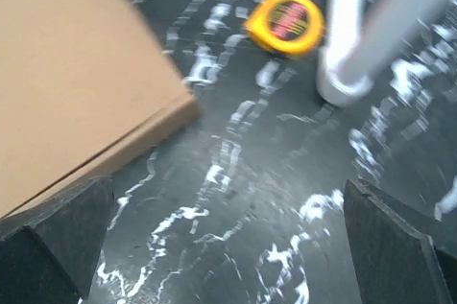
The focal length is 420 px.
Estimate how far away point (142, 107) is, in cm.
30.5
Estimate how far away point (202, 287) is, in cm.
34.3
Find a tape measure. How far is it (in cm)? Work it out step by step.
Location: (283, 25)
Edge pixels: (261, 3), (313, 47)
Size in pixels = sqrt((313 - 261)^2 + (47 - 3)^2) = 68 px
Real size ≈ 6.1 cm
Depth = focal length * real size / size in pixels = 420 * 6.1 / 68 = 37.7 cm
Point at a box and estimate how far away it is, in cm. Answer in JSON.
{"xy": [17, 68], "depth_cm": 30.5}
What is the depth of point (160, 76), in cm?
31.0
